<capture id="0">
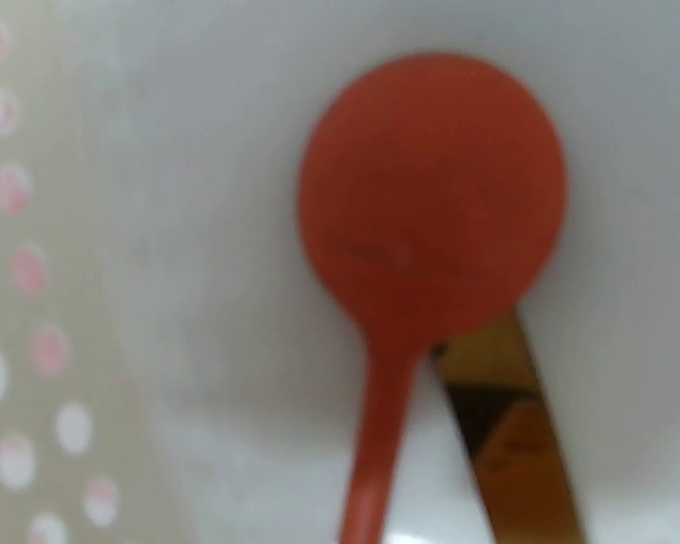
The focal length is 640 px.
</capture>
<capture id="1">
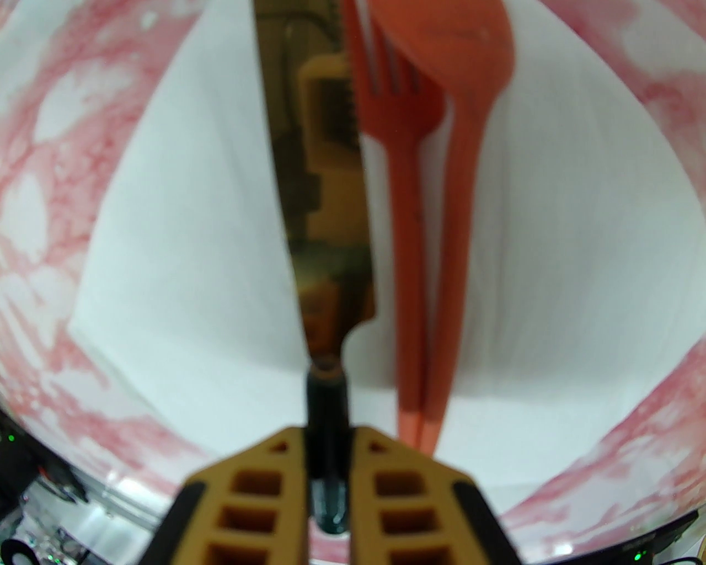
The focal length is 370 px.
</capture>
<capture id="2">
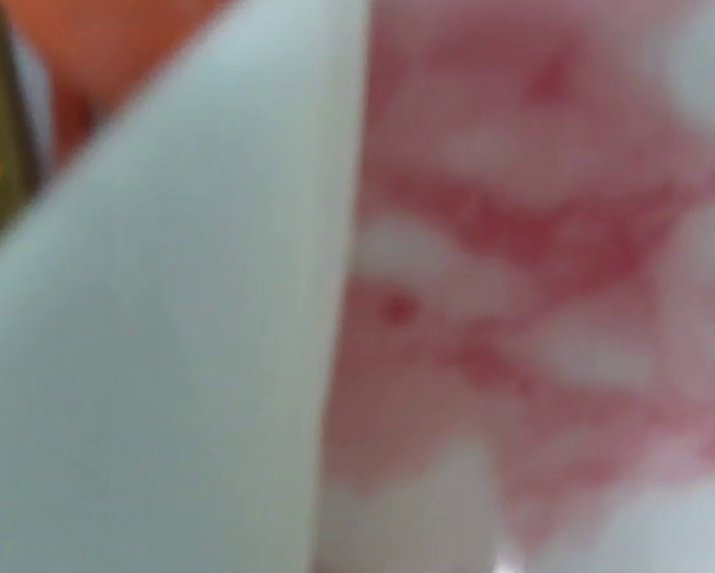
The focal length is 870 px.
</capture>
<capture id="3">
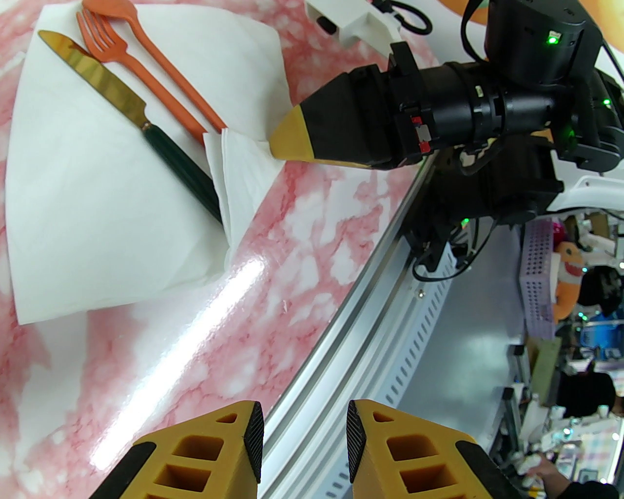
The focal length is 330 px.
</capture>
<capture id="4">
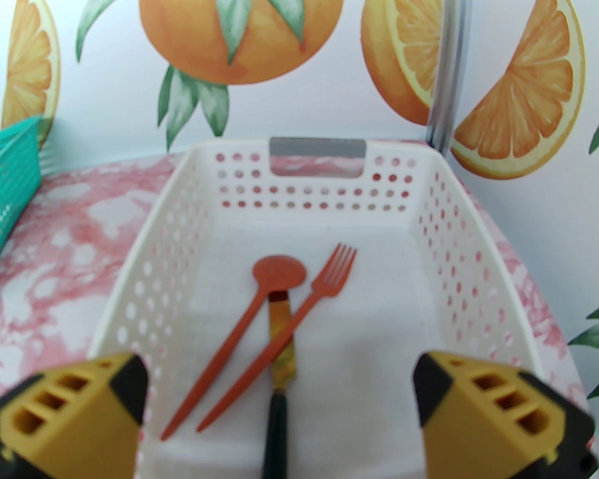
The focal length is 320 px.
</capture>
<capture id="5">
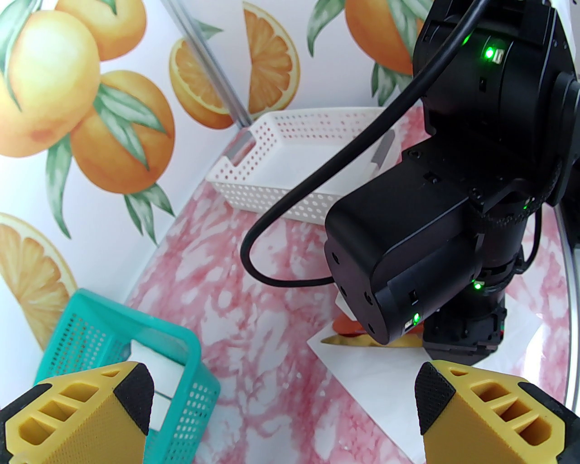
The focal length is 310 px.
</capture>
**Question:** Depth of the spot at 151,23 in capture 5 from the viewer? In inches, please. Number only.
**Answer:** 21.1

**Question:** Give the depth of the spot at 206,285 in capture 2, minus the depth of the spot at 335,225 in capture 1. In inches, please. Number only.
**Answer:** 1.4

